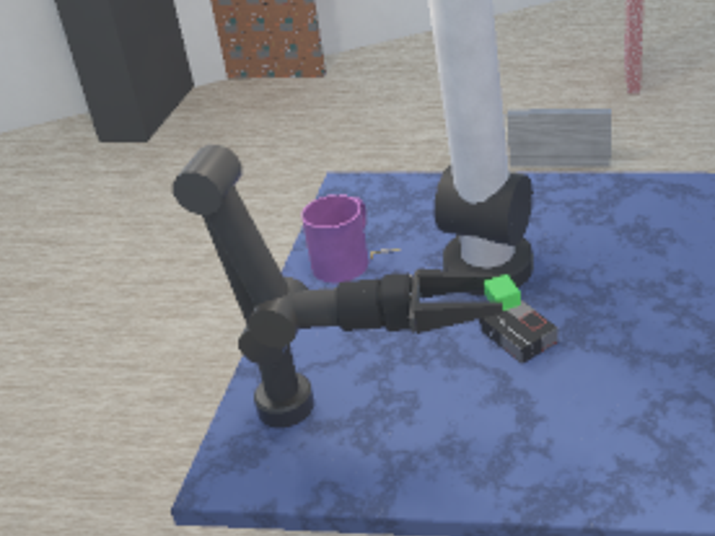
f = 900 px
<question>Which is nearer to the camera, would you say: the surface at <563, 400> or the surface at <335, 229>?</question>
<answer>the surface at <563, 400></answer>
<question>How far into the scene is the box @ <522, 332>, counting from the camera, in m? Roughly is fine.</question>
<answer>1.2 meters</answer>
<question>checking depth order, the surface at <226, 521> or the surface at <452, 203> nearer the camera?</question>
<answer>the surface at <226, 521></answer>
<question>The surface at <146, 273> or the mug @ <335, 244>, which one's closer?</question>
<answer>the mug @ <335, 244></answer>
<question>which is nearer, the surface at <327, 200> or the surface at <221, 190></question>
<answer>the surface at <221, 190></answer>
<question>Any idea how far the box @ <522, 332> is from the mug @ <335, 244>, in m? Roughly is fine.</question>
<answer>0.3 meters</answer>
